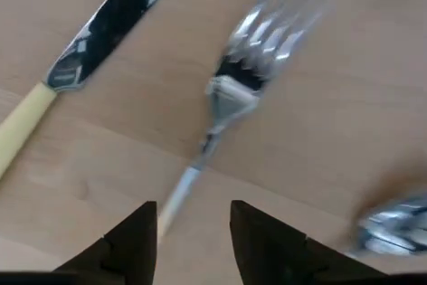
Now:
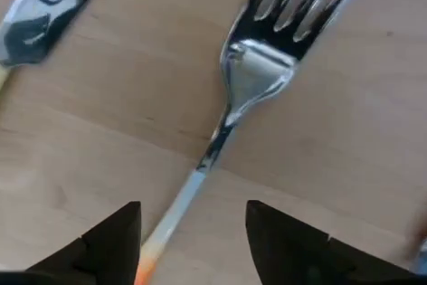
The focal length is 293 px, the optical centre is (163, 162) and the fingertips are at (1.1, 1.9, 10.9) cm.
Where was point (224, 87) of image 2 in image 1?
[210, 108]
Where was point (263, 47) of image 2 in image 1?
[235, 81]
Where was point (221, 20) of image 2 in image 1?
[206, 60]
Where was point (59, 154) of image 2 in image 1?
[87, 155]
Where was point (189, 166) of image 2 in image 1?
[185, 164]
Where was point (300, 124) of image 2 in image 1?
[266, 135]
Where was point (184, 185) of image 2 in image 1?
[180, 179]
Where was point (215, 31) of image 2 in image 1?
[202, 68]
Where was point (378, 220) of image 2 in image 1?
[325, 205]
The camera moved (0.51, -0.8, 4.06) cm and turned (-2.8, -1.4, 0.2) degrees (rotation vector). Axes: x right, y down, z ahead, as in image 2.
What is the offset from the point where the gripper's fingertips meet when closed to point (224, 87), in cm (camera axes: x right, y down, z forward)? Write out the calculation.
Same point in image 1: (210, 108)
Lens distortion: small
Corrected for the turn = (210, 108) rotated by (2.8, 1.4, -0.2) degrees = (218, 93)
Parallax in x = 218 - 224 = -6 px, too small to triangulate
Depth: about 10.3 cm
Right of the camera = (x - centre x) * depth / focal length = (224 - 163) * 10.3 / 293 = 2.1 cm
Down from the camera = (y - centre y) * depth / focal length = (87 - 162) * 10.3 / 293 = -2.6 cm
Offset = (right, down, depth) - fingertips = (2.1, -2.6, 10.3) - (1.1, 1.9, 10.9) = (1.0, -4.5, -0.6) cm
Would the fingertips close on that exact spot? no
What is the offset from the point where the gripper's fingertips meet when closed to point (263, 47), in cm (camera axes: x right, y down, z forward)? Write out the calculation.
Same point in image 1: (235, 81)
Lens distortion: small
Corrected for the turn = (235, 81) rotated by (2.8, 1.4, -0.2) degrees = (243, 65)
Parallax in x = 243 - 263 = -20 px
Pixels from centre = 243 - 163 = 80 px
Depth = (focal length * move right - pixels from centre * move ahead) / parallax = (293 * 0.51 - 80 * 4.06) / (-20) = (149.43 - 324.8) / (-20) = -175.37 / (-20) = 8.8 cm
Right of the camera = (x - centre x) * depth / focal length = (263 - 163) * 8.8 / 293 = 3.0 cm
Down from the camera = (y - centre y) * depth / focal length = (47 - 162) * 8.8 / 293 = -3.5 cm
Offset = (right, down, depth) - fingertips = (3.0, -3.5, 8.8) - (1.1, 1.9, 10.9) = (1.9, -5.4, -2.1) cm
Would the fingertips close on that exact spot? no
